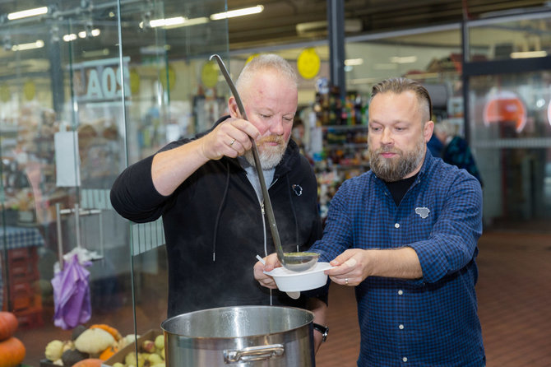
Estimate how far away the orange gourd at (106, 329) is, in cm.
391.4
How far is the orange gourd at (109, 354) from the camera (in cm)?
366.4
